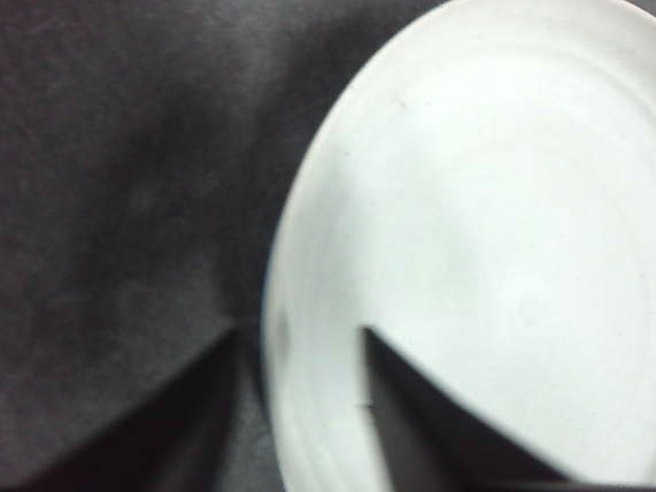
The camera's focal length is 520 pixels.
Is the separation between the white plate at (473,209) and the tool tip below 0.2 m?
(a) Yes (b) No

a

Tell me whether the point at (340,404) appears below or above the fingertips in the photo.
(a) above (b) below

b

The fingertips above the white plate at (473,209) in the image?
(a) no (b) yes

a

